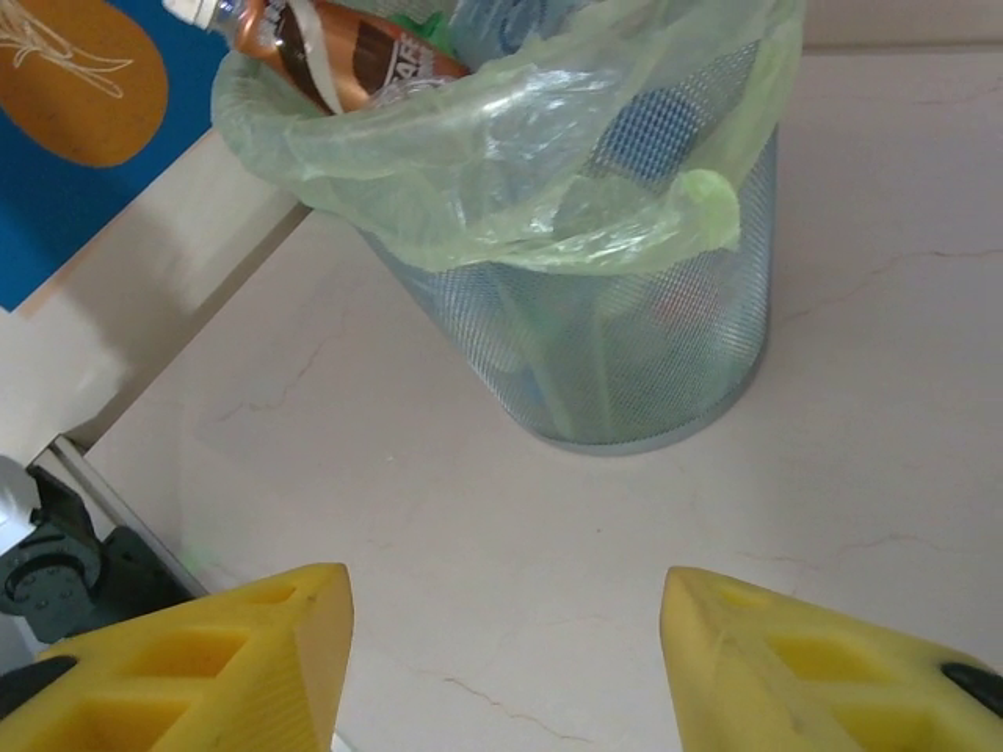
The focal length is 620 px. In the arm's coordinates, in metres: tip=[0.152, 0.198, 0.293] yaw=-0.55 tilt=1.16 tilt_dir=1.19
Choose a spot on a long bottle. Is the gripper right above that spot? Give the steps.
Long bottle: at (339, 54)
Where the gripper would land: below the picture
Offset right in the picture ≈ -0.085 m
Offset up in the picture ≈ 0.255 m
Picture right, in the arm's axes = (cos(yaw), sin(yaw)) = (cos(-0.55), sin(-0.55)) = (0.853, -0.523)
Picture up, in the arm's axes = (-sin(yaw), cos(yaw)) = (0.523, 0.853)
Move = offset right × picture right + offset up × picture up = -0.085 × (0.853, -0.523) + 0.255 × (0.523, 0.853) = (0.061, 0.262) m
New position = tip + move = (0.152, 0.198) + (0.061, 0.262) = (0.213, 0.460) m
Length of the move = √(0.061² + 0.262²) = 0.269 m
Lined up (within 0.02 m)? 0.269 ≥ 0.02, so no
